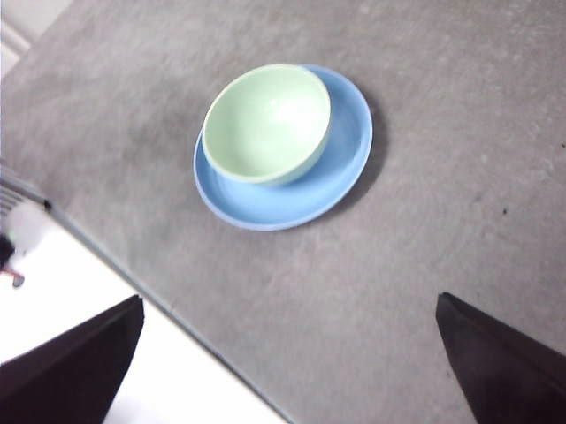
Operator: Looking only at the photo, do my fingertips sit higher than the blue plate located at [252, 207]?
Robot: No.
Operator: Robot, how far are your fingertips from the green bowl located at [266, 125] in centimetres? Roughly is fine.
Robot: About 35 centimetres from the green bowl.
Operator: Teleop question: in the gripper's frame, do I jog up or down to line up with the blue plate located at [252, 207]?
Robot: Go down.
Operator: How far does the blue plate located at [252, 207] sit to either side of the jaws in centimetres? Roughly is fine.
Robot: Just about 4 centimetres left.
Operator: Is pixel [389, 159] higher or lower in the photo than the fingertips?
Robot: In the photo, pixel [389, 159] appears higher than the fingertips.
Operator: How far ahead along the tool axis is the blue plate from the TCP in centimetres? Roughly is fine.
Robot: 29 centimetres from the fingertips.
